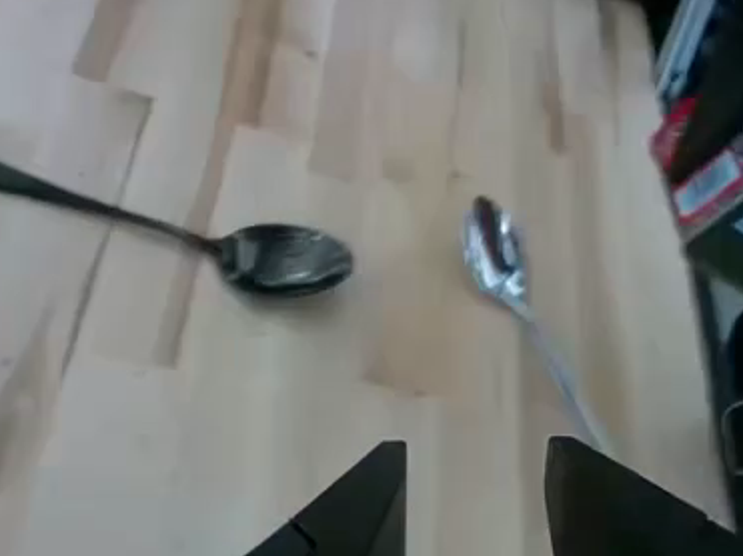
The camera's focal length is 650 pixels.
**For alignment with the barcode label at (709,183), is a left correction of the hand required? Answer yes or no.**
No

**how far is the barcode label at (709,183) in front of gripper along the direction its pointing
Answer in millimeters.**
206 millimeters

